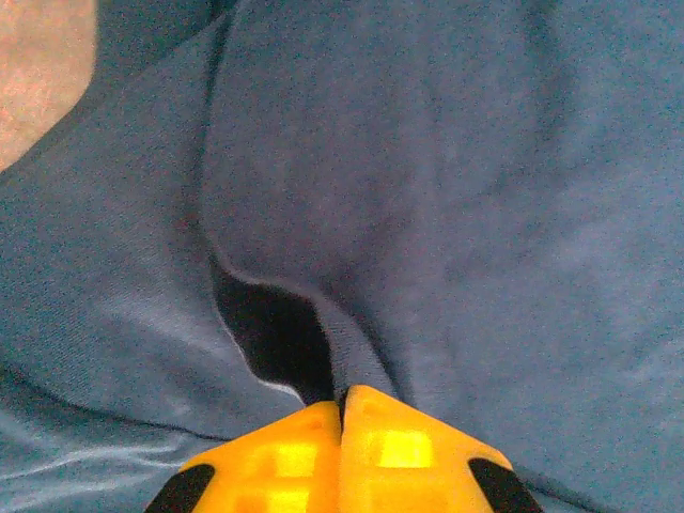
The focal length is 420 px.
In the actual world, the spot at [172, 204] is how far from the spot at [267, 418]?
A: 7.9 cm
B: 17.3 cm

A

Could you work out the distance between the spot at [136, 42] and the spot at [42, 111]?
A: 3.1 cm
B: 6.0 cm
C: 4.3 cm
D: 8.5 cm

A

Using depth, how far is the spot at [67, 412] from the spot at [486, 376]?
A: 14.8 cm
B: 23.6 cm

A

distance from camera to the spot at [42, 111]?
A: 7.7 cm
B: 10.8 cm
C: 21.6 cm
D: 15.3 cm

B

Identify the one closer to the camera: the spot at [136, 42] or the spot at [67, 412].
A: the spot at [136, 42]
B: the spot at [67, 412]

A

